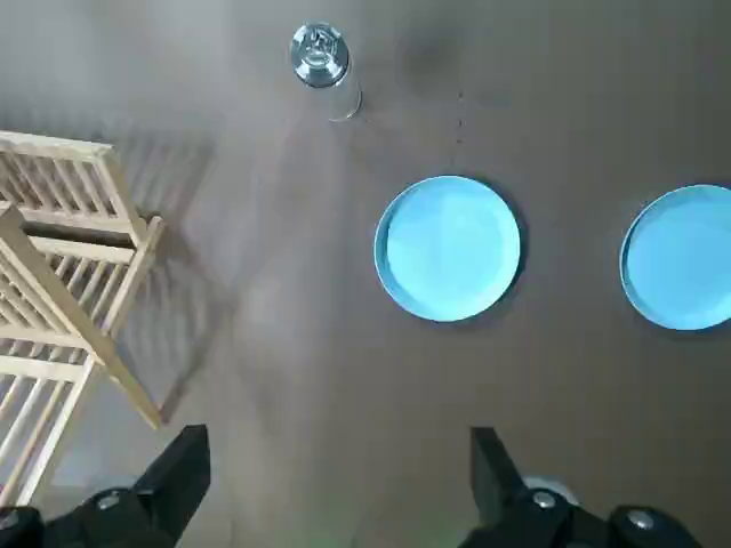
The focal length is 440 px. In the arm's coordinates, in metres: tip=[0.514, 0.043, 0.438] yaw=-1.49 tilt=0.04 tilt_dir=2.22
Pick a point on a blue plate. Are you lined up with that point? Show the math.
Blue plate: at (448, 234)
Spot straight below the gripper: (372, 272)
Gap right in the image ≈ 0.098 m
Gap up in the image ≈ 0.048 m
Image right, in the arm's axes = (cos(yaw), sin(yaw)) = (cos(-1.49), sin(-1.49)) = (0.081, -0.997)
Image up, in the arm's axes = (-sin(yaw), cos(yaw)) = (0.997, 0.081)
Move = gap right * image right + gap up * image up = 0.098 * (0.081, -0.997) + 0.048 * (0.997, 0.081) = (0.056, -0.094) m
New position = tip + move = (0.514, 0.043) + (0.056, -0.094) = (0.570, -0.051) m
Length of the move = sqrt(0.056^2 + (-0.094)^2) = 0.109 m
Lined up (within 0.02 m)? 0.109 >= 0.02, so no
